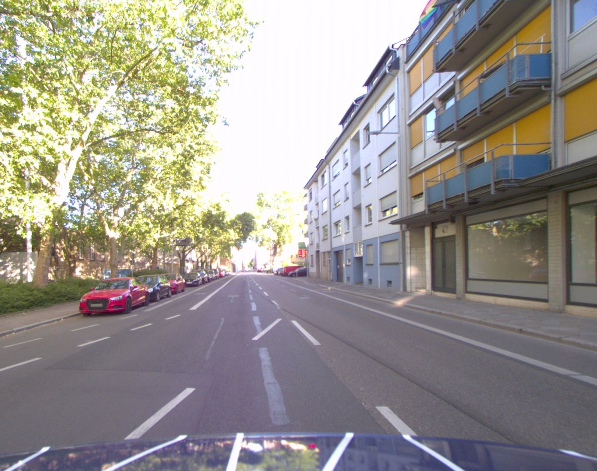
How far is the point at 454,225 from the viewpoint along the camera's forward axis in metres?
15.0

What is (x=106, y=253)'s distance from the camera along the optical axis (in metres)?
50.7

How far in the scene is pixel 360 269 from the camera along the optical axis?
2724cm

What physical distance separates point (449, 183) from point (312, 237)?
31.7 m

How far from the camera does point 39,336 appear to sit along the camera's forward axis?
772cm

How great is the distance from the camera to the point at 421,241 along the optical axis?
60.1 ft

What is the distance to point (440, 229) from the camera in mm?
16072

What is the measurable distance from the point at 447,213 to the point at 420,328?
21.7ft

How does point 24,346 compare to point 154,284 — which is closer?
point 24,346

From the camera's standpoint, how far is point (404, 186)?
19.1 m

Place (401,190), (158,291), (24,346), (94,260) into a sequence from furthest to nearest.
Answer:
(94,260), (401,190), (158,291), (24,346)

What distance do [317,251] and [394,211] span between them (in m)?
19.1

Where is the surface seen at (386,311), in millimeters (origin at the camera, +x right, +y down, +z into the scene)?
(3196, 2942, 12828)

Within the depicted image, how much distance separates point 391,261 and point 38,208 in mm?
18484

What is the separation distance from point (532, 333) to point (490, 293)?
4733mm

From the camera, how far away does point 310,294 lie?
1995 centimetres

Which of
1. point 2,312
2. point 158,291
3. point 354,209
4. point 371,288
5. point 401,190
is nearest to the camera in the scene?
point 2,312

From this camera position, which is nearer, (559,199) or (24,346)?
(24,346)

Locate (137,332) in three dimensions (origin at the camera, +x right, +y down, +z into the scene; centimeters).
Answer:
(-452, 270, 820)

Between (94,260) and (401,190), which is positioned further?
(94,260)

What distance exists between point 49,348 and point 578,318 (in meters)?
13.4

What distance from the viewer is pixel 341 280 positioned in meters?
32.0

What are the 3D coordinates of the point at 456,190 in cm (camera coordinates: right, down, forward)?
(520, -144, 1250)
